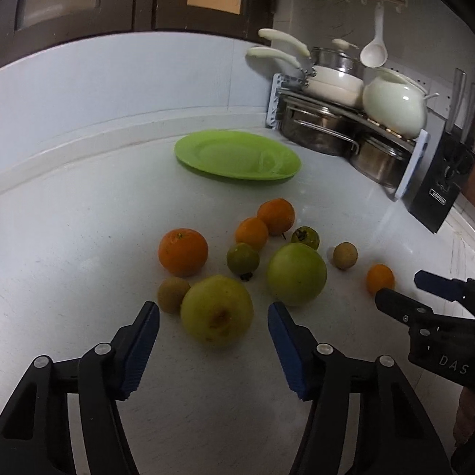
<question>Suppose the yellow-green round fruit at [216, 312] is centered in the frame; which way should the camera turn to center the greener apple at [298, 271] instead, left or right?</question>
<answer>right</answer>
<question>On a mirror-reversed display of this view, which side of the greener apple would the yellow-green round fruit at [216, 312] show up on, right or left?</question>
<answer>right</answer>
